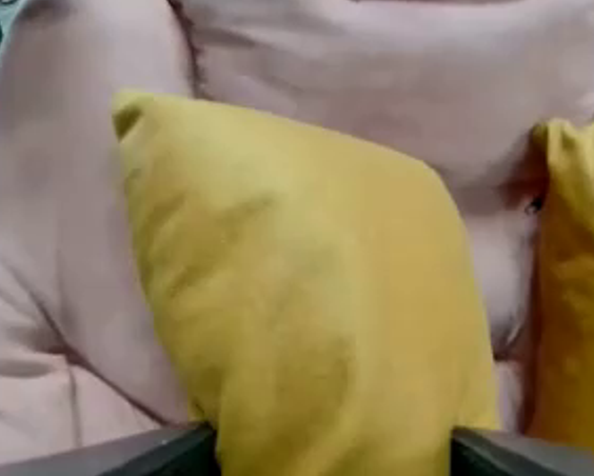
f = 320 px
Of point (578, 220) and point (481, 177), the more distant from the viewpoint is point (481, 177).
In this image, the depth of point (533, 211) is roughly 20 cm.
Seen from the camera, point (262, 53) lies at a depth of 20 cm.
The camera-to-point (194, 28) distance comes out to 21 cm.
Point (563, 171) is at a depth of 15 cm.
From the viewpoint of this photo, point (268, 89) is 21 cm away.
